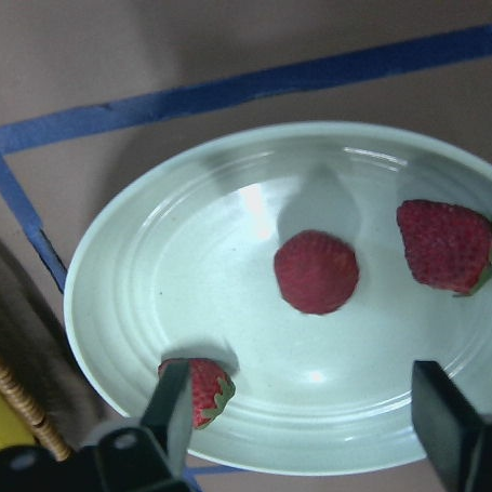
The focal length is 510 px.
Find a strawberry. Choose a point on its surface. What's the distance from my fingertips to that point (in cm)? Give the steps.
Where the fingertips would meet: at (302, 380), depth ≈ 15.9 cm
Strawberry: at (453, 243), depth ≈ 16.7 cm
Ahead = object depth - fingertip depth = 16.7 - 15.9 = 0.8 cm
Right of the fingertips ≈ 5.1 cm
Down from the fingertips ≈ -4.3 cm
Total distance = sqrt(ahead^2 + right^2 + down^2) = sqrt(0.8^2 + 5.1^2 + (-4.3)^2) = 6.7 cm
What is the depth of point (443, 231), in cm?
16.8
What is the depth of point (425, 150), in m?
0.148
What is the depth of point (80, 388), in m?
0.270
